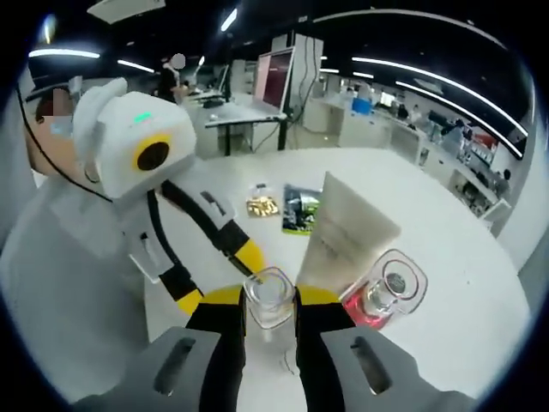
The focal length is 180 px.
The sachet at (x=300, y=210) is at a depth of 14.8 in.
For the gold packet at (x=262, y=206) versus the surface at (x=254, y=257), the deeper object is the gold packet at (x=262, y=206).
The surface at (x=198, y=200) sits 5.5 in from the camera.
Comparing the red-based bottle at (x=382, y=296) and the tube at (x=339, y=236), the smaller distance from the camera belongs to the red-based bottle.
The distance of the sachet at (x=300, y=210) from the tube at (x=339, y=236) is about 10.4 in.
